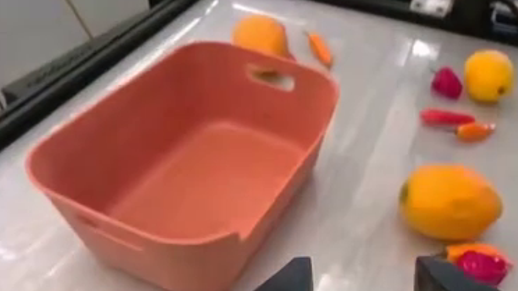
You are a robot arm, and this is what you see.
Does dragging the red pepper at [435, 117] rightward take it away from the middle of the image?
Yes.
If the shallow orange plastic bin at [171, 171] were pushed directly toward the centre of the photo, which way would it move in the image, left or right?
Right.
